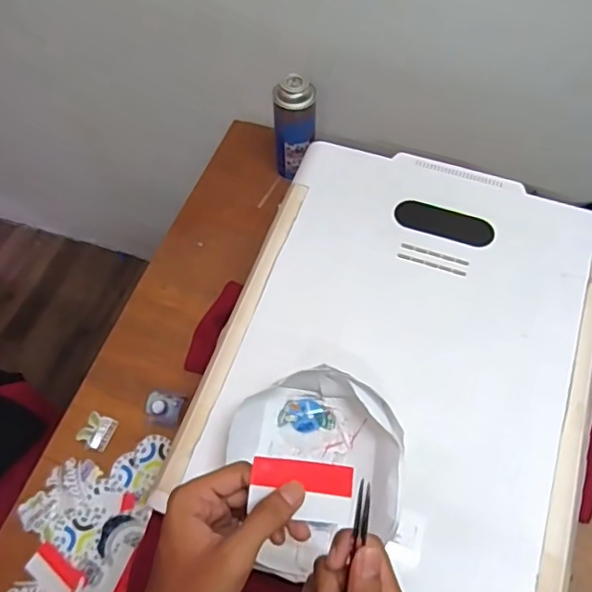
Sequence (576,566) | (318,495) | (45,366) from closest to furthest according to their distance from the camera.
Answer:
(318,495) → (576,566) → (45,366)

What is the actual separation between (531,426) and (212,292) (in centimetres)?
47.2

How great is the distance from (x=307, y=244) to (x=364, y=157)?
0.15 metres

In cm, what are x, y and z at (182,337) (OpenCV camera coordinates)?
(-16.2, 5.9, 78.7)

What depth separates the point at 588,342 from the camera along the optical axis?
60.5 centimetres

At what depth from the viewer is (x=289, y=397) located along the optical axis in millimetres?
582

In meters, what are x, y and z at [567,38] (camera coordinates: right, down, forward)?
(0.391, -0.371, 0.793)

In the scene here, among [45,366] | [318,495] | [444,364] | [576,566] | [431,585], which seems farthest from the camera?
[45,366]

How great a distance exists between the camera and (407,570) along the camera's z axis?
50.9 cm

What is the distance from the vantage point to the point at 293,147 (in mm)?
875

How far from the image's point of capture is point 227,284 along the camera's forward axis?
0.81m

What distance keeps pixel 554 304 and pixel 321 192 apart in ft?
1.01

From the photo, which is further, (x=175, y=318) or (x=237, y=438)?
(x=175, y=318)

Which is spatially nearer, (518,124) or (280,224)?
(280,224)

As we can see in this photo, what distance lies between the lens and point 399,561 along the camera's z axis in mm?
513

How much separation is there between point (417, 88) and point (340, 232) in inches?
13.08

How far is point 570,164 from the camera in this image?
2.884ft

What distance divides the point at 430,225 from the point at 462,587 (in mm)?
396

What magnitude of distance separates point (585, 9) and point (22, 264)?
165.8cm

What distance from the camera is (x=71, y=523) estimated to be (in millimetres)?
674

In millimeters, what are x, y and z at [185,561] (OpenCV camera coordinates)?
(-69, 165, 341)

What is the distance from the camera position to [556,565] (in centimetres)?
50.6

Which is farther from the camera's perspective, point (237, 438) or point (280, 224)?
point (280, 224)
